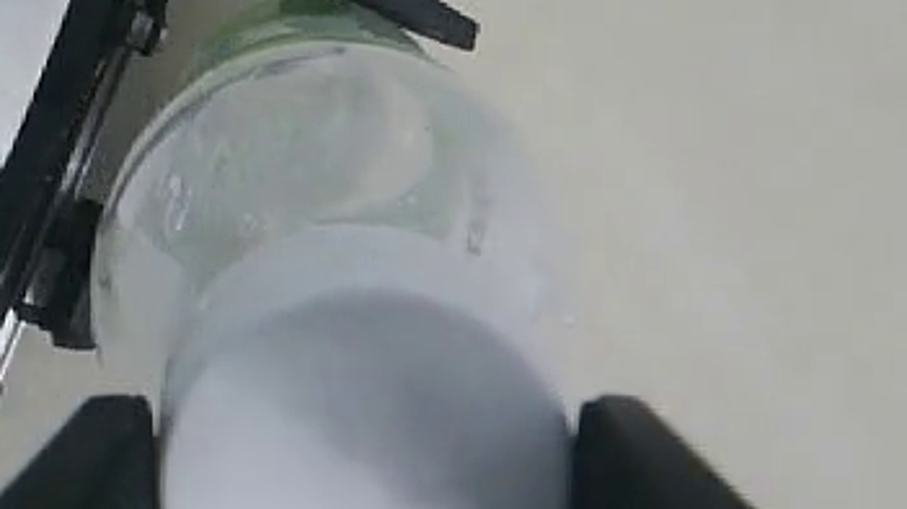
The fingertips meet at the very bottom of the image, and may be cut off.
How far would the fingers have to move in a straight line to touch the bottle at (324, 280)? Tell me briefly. Straight-line range from the fingertips to the bottle at (324, 280): 2.5cm.
